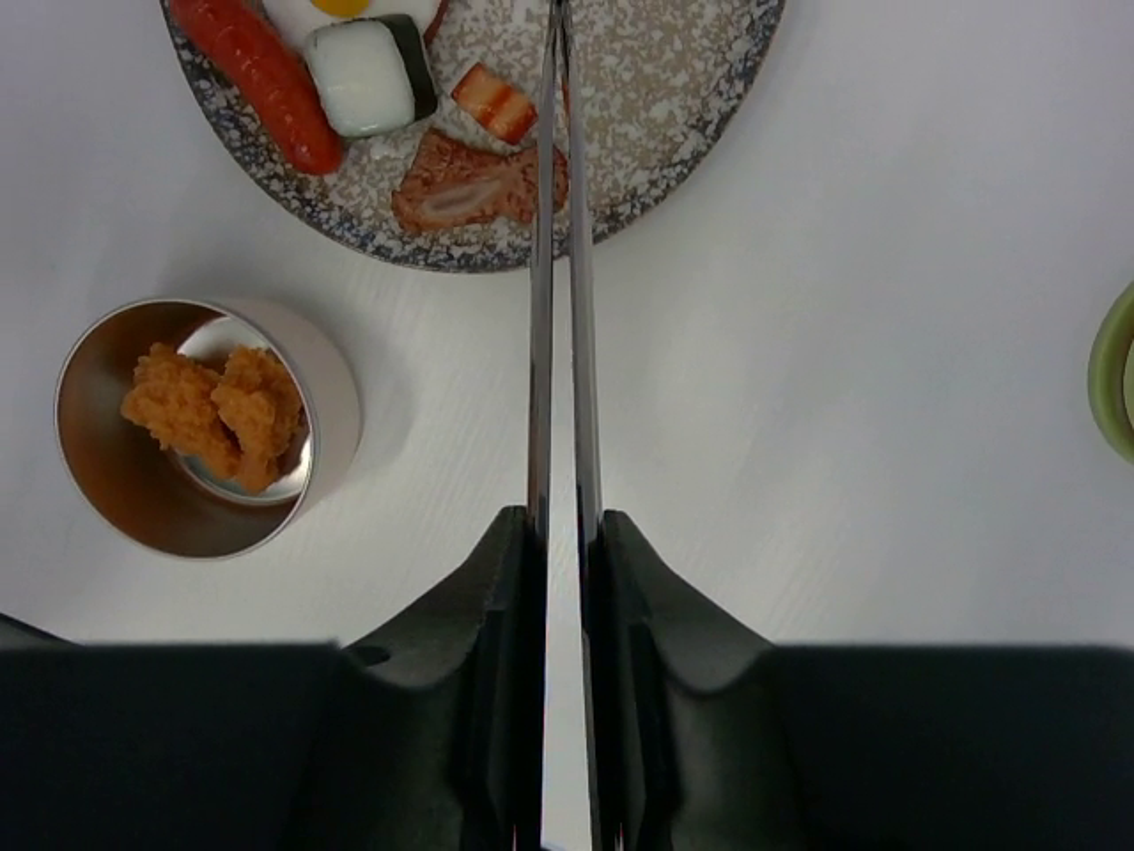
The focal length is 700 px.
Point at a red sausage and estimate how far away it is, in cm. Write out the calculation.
Position in the image: (225, 31)
Edges: (242, 93), (292, 53)
Size in pixels = √((292 − 242)² + (93 − 53)²) = 64 px
True size ≈ 2.7 cm
Distance = focal length × true size / size in pixels = 700 × 2.7 / 64 = 29.5 cm
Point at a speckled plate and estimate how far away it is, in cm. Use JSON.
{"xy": [667, 66], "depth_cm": 30.3}
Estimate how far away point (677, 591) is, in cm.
9.8
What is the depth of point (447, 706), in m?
0.064
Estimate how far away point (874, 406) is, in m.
0.337
